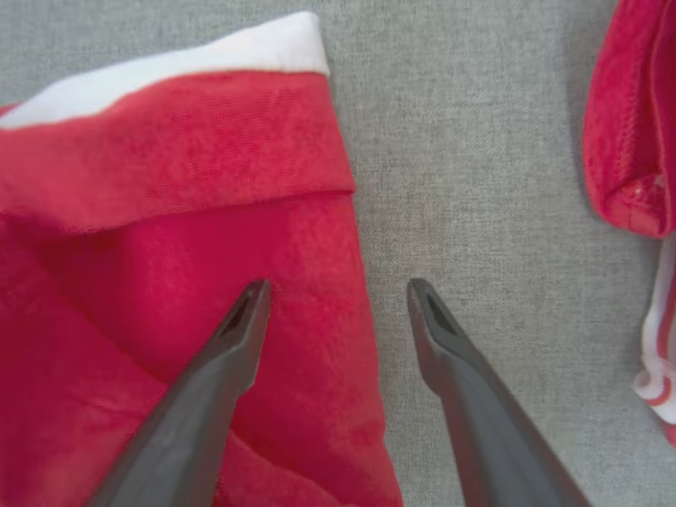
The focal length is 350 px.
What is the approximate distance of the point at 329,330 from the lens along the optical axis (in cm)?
10.6

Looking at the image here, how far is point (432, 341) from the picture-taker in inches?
3.17

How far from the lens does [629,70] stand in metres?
0.084

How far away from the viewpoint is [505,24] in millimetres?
106

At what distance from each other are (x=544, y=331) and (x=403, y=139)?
0.076 meters

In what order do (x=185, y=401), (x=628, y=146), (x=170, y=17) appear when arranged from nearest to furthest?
(x=185, y=401)
(x=628, y=146)
(x=170, y=17)

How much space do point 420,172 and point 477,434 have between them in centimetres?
7.7

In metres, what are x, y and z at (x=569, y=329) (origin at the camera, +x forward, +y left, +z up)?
(0.107, -0.074, -0.024)

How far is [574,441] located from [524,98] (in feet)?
0.372

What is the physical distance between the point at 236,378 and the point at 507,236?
8.8 cm

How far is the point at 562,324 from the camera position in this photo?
107 mm

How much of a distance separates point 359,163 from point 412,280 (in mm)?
42

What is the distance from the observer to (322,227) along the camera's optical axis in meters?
0.102

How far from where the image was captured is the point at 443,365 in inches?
2.94

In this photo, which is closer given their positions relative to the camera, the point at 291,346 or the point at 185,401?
the point at 185,401

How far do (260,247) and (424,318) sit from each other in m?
0.053

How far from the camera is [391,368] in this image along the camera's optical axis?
11.6cm

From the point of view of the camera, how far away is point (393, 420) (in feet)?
0.388

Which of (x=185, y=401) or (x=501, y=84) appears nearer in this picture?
(x=185, y=401)

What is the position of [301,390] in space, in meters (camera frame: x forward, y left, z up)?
(0.109, 0.012, -0.043)

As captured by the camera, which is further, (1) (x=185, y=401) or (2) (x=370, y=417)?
(2) (x=370, y=417)

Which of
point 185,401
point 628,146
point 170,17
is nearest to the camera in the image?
point 185,401

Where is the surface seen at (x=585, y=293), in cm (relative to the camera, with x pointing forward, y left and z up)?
(10.5, -7.8, -1.3)
